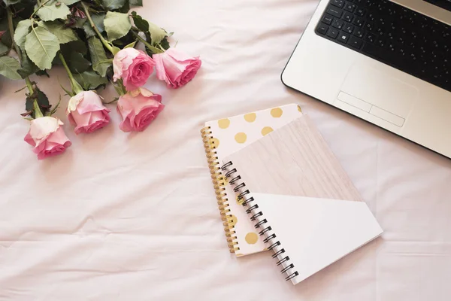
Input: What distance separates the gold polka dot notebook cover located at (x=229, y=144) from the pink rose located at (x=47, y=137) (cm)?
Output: Approx. 25.5 centimeters
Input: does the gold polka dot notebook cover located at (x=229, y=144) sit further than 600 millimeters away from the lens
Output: Yes
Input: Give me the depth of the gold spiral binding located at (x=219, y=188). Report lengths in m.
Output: Approx. 0.987 meters
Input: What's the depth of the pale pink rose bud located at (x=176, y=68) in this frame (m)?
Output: Approx. 0.988 meters
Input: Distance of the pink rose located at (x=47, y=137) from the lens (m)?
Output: Approx. 0.962 meters
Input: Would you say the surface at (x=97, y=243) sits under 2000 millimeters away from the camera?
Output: Yes
